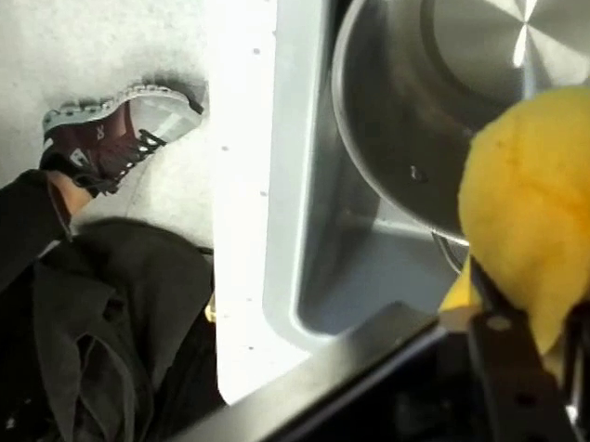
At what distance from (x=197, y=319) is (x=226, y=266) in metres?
0.754

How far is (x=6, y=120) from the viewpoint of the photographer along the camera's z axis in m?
1.065

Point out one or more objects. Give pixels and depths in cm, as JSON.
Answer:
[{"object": "pot", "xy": [410, 108], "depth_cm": 24.0}, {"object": "sink", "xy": [363, 283], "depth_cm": 30.9}]

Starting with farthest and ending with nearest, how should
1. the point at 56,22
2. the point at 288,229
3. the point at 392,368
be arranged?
the point at 56,22 > the point at 288,229 > the point at 392,368

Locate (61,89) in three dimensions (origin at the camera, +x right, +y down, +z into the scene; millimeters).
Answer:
(-311, -179, 997)

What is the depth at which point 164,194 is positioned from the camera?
106.8cm

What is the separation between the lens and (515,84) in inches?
9.06

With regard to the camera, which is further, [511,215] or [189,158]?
[189,158]

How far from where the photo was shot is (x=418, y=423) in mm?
120

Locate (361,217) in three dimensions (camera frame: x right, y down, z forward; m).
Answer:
(0.032, -0.002, 0.329)

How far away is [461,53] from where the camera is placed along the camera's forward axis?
0.226 m

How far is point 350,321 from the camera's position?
29.6 cm

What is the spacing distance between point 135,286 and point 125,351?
101mm

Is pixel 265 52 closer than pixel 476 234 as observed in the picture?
No

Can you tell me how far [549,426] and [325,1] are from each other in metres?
0.146

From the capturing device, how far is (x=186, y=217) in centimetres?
108.9

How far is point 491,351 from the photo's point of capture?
0.110 m

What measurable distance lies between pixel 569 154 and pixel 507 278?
0.028 metres
